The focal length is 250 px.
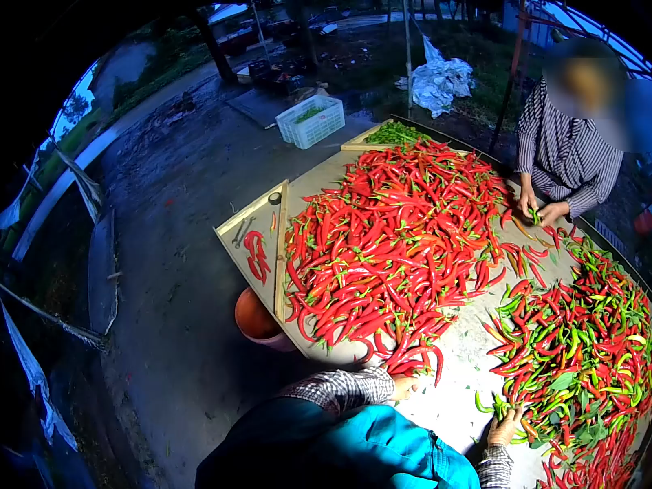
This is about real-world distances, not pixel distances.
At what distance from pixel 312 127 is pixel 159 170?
241.1 centimetres

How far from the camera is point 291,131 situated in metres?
2.335

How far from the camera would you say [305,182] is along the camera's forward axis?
3.680 feet

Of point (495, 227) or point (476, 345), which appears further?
point (495, 227)

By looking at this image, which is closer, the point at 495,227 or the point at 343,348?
the point at 343,348

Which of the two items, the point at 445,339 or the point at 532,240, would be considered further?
the point at 532,240

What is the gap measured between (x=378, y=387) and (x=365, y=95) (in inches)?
193.20

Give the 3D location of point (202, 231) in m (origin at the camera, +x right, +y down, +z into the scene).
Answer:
(-1.072, -0.115, 1.985)

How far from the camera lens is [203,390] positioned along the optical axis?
4.182 feet

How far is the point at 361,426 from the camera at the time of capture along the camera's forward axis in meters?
0.226

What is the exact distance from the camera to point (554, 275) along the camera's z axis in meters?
0.632

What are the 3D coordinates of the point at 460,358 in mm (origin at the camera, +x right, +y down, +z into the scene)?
(377, 322, 580)

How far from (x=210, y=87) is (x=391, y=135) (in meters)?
5.767

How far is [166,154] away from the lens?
3204mm

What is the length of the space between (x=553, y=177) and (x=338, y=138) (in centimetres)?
218.7

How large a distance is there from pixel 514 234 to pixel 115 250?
3.526 metres

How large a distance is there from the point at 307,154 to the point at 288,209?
1633 mm

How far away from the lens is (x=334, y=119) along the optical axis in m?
2.363

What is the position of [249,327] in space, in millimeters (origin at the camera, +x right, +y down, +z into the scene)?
(-390, 418, 1180)

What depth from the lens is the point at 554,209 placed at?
0.597m

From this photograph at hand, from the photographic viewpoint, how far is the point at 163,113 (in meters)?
4.518
